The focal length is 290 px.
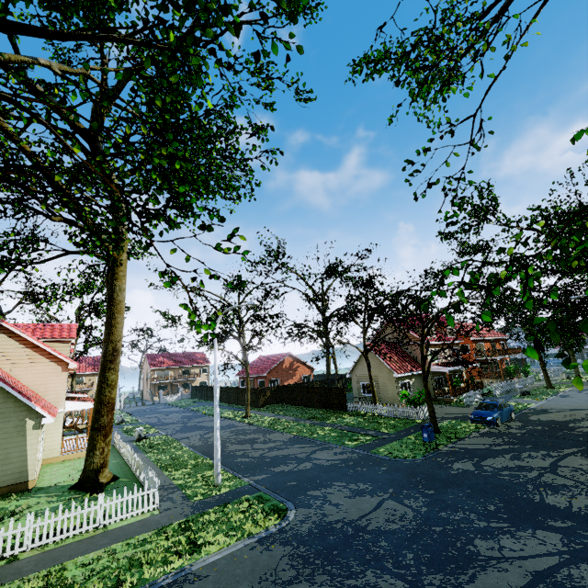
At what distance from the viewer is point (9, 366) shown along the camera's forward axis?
63.3 ft

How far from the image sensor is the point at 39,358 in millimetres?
20266

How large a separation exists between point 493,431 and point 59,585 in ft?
75.0

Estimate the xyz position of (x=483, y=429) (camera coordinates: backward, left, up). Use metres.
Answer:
(-20.27, -13.08, -9.34)

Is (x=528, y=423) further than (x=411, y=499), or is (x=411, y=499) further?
(x=528, y=423)

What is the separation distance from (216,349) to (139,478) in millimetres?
7749

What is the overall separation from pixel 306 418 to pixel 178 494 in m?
16.4

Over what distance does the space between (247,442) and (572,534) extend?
1796cm

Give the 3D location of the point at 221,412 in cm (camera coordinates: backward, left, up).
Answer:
(-3662, 898, -1482)

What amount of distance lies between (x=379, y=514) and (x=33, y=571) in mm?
10850

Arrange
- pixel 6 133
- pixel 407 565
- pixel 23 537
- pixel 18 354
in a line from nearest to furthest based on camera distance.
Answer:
pixel 407 565
pixel 23 537
pixel 6 133
pixel 18 354

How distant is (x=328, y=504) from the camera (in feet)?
37.4

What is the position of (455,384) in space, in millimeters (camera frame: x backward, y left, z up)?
(-31984, -17541, -9845)

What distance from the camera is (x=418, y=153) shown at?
7973 millimetres

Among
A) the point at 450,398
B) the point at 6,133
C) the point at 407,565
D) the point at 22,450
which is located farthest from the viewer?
the point at 450,398

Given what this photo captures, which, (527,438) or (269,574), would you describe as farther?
(527,438)

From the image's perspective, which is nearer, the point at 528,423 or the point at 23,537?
the point at 23,537

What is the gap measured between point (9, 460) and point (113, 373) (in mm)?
6548

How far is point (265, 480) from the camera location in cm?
1427

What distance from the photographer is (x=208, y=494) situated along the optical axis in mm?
13086

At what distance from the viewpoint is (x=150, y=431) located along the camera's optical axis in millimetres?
28266

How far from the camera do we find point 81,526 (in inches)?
424

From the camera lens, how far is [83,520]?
11430mm
